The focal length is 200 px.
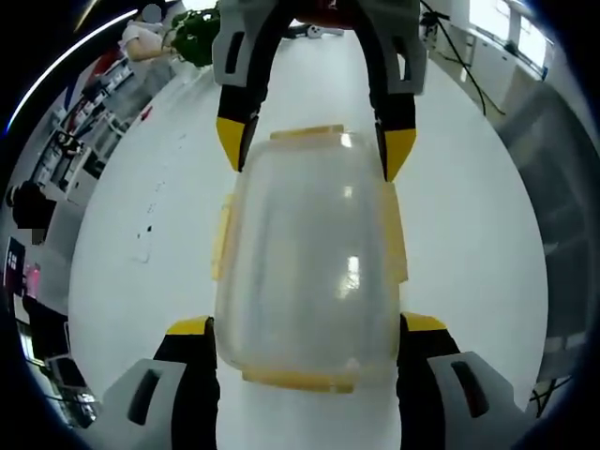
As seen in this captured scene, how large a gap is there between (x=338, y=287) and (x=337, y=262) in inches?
0.85

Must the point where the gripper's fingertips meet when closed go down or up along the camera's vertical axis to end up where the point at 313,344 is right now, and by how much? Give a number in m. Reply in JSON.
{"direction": "down", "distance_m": 0.044}

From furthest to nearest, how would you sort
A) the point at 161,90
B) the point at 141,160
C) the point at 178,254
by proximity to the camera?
the point at 161,90 > the point at 141,160 > the point at 178,254

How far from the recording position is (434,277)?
0.153 meters

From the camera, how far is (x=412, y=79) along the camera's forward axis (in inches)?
3.22

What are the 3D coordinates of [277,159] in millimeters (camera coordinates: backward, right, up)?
(-223, -33, 77)

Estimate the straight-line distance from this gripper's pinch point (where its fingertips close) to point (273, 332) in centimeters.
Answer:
5.1

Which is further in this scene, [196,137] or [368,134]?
[196,137]

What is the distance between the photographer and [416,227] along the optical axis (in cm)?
17.5

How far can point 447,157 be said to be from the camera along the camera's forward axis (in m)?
0.198

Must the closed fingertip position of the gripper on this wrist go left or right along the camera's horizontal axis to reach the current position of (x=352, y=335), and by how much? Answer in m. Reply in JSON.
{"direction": "right", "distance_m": 0.040}

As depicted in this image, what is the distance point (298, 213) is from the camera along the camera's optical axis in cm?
19.0

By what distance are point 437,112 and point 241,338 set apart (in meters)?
0.406

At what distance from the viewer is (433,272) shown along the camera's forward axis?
0.155 meters

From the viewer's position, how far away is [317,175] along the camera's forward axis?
0.666 feet

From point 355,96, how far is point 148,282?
1.423ft

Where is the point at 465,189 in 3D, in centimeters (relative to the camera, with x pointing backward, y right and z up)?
(-17.7, 19.1, 4.3)

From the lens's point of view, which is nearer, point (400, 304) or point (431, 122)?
point (400, 304)

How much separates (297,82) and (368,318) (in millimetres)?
409

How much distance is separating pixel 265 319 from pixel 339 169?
163mm

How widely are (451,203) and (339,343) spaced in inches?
7.18

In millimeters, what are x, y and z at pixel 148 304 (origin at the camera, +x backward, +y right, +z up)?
(-198, -219, -109)

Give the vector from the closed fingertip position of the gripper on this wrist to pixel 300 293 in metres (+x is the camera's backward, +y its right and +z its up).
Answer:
(-0.034, -0.001, -0.005)

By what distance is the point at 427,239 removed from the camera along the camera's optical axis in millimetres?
168

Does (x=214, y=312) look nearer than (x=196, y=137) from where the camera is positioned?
Yes

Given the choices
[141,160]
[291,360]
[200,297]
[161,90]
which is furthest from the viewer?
[161,90]

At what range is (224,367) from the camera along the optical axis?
6.02 inches
